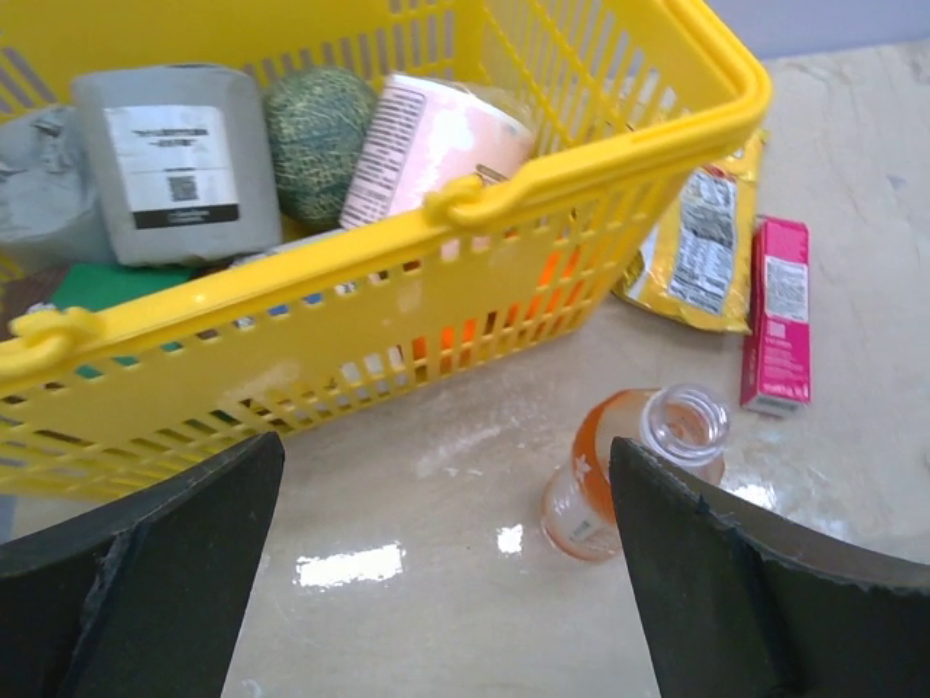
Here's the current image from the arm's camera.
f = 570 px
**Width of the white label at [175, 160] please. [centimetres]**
approx. 6.0 cm

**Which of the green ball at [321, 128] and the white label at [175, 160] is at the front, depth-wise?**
the white label

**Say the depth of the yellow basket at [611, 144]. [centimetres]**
approx. 22.1 cm

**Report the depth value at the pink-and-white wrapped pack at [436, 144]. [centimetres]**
approx. 34.5 cm

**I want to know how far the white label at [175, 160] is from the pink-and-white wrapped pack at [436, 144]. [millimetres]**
approx. 154 mm

